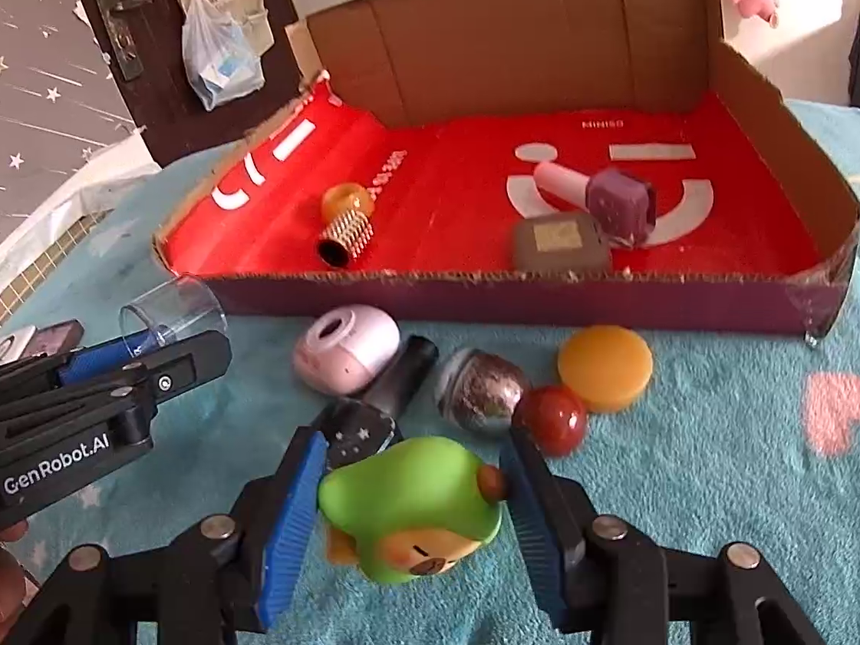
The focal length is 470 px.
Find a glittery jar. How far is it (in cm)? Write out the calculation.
Position in the image: (479, 387)
Edges: (441, 371), (514, 409)
Span in the image = √((514 - 441)² + (409 - 371)²) = 82 px
True span ≈ 3.1 cm
Depth = focal length · true span / span in the image = 470 · 3.1 / 82 = 17.8 cm
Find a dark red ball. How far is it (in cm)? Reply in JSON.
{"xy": [552, 415], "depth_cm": 15.4}
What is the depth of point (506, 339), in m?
0.211
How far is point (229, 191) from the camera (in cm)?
31.0
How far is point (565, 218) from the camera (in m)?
0.229
